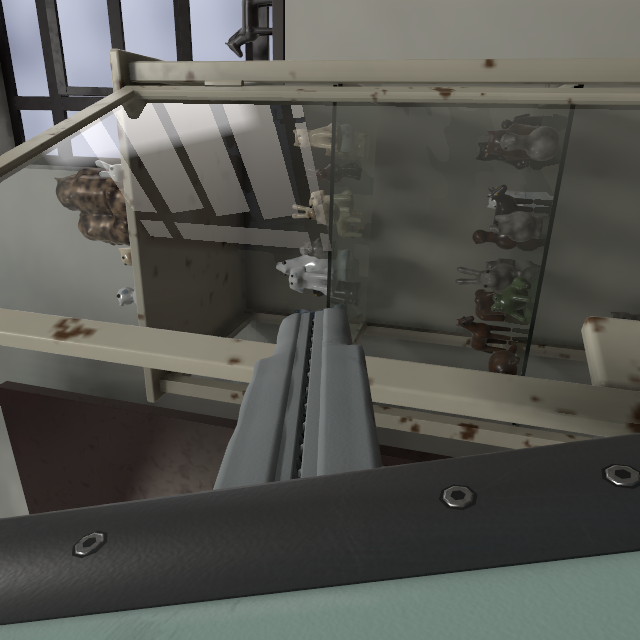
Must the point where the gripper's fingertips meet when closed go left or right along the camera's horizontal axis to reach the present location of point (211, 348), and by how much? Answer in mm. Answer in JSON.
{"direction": "left", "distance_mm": 55}

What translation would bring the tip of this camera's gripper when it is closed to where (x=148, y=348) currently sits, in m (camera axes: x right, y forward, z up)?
(-0.088, 0.075, -0.007)

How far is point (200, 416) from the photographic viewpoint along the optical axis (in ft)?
3.764

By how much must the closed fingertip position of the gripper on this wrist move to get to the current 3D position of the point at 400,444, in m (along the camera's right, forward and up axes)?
(0.192, 1.016, -0.289)

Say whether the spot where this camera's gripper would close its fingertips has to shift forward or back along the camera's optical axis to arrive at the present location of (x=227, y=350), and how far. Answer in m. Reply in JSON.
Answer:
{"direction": "forward", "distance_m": 0.070}

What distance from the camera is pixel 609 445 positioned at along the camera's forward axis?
0.070m

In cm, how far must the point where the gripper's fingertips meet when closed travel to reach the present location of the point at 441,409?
7.8

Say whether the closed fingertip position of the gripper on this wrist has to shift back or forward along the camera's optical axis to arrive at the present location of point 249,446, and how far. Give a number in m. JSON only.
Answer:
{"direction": "back", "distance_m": 0.081}

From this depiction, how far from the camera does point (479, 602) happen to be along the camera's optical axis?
50mm

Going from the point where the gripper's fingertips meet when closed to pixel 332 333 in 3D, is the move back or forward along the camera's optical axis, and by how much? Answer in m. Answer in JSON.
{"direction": "back", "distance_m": 0.029}

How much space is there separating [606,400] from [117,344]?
23.5 centimetres

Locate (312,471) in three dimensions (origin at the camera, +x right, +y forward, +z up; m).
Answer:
(-0.001, 0.094, -0.028)

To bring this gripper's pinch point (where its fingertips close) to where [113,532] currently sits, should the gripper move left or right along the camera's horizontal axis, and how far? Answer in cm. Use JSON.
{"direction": "left", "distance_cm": 2.9}

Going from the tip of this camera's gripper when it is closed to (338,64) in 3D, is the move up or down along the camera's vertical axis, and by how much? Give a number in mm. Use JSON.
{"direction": "up", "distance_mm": 313}

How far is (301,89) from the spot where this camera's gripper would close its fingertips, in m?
0.498

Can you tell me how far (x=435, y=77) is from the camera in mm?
581

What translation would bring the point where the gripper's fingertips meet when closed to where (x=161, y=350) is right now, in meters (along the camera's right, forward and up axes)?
(-0.081, 0.073, -0.008)

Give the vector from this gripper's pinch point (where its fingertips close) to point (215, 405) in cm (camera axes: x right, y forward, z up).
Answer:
(-27.0, 111.9, -21.3)
